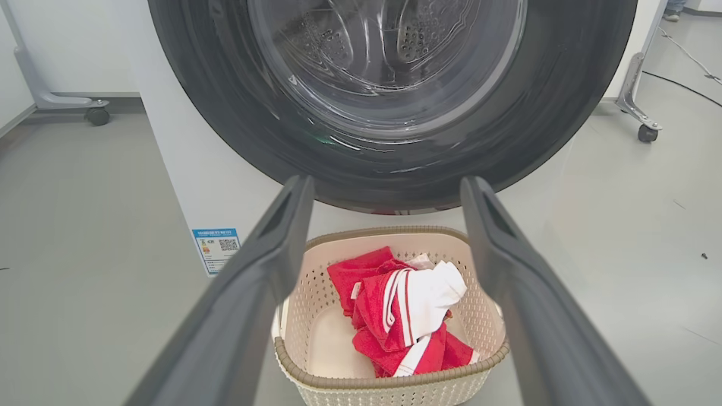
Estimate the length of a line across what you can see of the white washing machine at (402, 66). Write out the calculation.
Actual size: about 53.6 cm
Opposite edges: (132, 66), (616, 66)
Size in pixels = 616 - 132 = 484 px
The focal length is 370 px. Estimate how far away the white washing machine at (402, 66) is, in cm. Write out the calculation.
Distance from the camera = focal length * actual size / size in pixels = 370 * 53.6 / 484 = 41.0 cm
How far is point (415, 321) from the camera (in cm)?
49.1
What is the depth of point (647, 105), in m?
1.43
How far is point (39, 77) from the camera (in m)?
1.08
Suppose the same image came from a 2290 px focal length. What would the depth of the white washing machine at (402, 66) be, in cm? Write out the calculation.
Distance from the camera = focal length * actual size / size in pixels = 2290 * 53.6 / 484 = 253.6 cm
